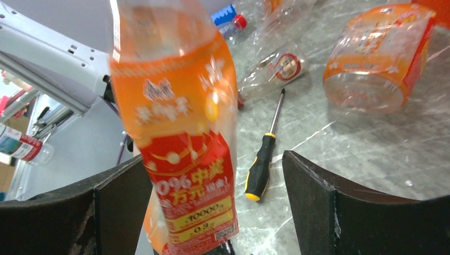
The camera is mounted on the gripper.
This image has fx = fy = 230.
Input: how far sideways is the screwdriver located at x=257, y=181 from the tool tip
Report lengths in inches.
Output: right by 1.7 in
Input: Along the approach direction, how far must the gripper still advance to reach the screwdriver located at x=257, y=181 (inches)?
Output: 2.4 in
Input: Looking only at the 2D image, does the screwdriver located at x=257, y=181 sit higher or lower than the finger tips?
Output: lower
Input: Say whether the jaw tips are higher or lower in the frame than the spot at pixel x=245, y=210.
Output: higher
